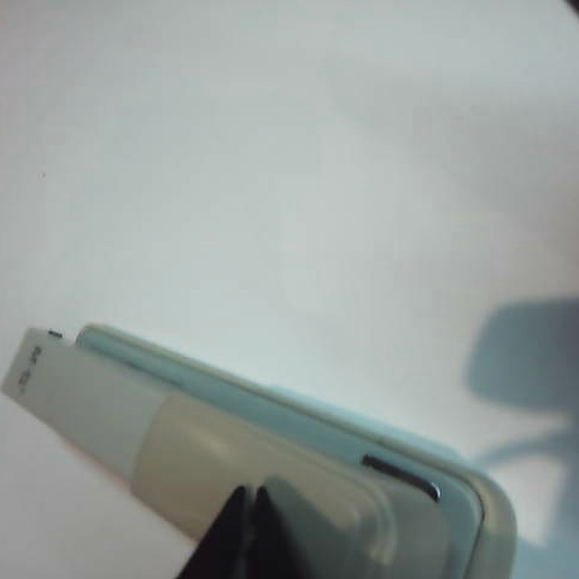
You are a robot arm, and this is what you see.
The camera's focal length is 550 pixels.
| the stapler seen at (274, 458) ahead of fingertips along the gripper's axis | 0.4 in |
